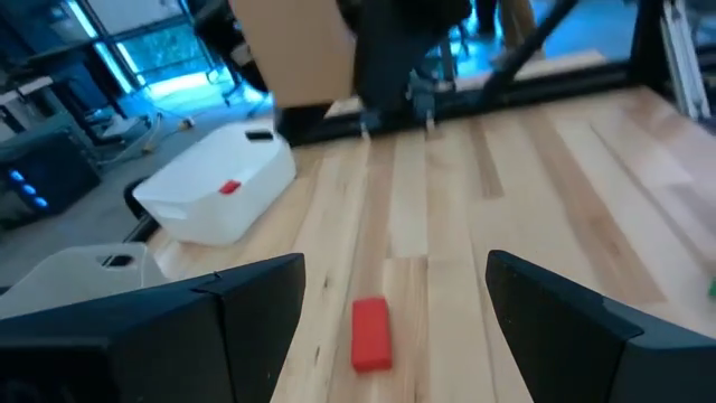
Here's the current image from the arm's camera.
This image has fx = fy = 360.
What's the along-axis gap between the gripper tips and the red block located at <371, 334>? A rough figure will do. About 143 millimetres, forward only.
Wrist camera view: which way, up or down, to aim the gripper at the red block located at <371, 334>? Down, as the camera sees it.
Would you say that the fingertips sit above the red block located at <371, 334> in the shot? Yes.
